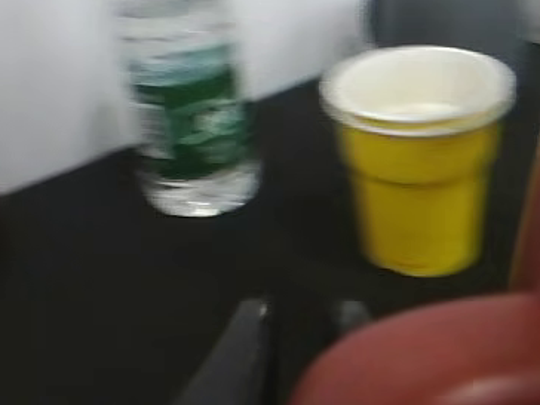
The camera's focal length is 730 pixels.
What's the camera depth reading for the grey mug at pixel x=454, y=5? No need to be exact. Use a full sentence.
The estimated depth of the grey mug at pixel x=454, y=5 from the camera is 414 millimeters.
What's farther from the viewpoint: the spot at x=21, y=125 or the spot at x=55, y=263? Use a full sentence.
Of the pair the spot at x=21, y=125 and the spot at x=55, y=263, the one farther out is the spot at x=21, y=125.
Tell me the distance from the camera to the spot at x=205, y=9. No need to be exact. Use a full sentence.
The picture puts the spot at x=205, y=9 at a depth of 344 millimeters.
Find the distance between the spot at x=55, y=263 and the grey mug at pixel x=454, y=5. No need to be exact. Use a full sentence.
The Euclidean distance from the spot at x=55, y=263 to the grey mug at pixel x=454, y=5 measures 261 millimeters.
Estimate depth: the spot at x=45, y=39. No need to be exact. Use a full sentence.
Looking through the camera, the spot at x=45, y=39 is about 417 millimeters away.
